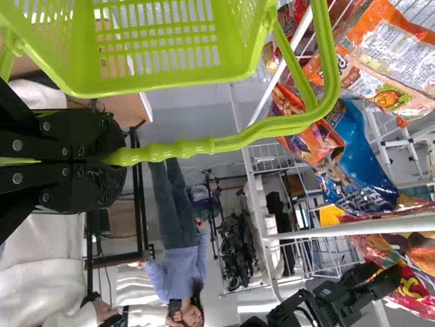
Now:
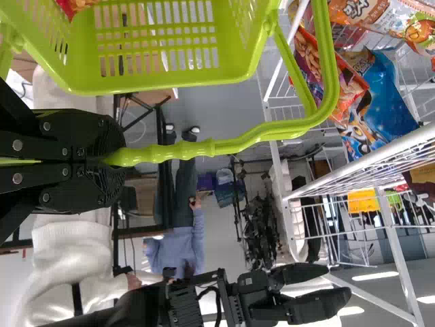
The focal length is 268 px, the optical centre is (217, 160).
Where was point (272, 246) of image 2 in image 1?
[248, 262]
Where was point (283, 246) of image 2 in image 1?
[259, 262]
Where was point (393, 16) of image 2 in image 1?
[363, 84]
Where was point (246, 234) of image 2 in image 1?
[222, 251]
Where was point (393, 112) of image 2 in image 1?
[364, 161]
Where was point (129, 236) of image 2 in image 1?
[103, 264]
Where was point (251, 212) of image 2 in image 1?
[227, 229]
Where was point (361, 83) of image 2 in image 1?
[336, 140]
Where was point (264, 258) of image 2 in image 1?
[241, 275]
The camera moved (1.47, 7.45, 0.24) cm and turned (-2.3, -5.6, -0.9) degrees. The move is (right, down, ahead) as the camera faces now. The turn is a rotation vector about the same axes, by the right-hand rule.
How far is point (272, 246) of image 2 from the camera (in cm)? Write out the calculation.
In image 1: (248, 262)
Lens distortion: small
Corrected for the turn = (248, 262) rotated by (2.3, 5.6, 0.9) degrees = (273, 252)
Shift in y = 252 - 246 = 6 px, too small to triangulate
Estimated depth ≈ 277.4 cm
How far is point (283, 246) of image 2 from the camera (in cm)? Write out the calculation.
In image 1: (259, 262)
Lens distortion: small
Corrected for the turn = (259, 262) rotated by (2.3, 5.6, 0.9) degrees = (284, 253)
Shift in y = 253 - 246 = 7 px, too small to triangulate
Estimated depth ≈ 284.7 cm
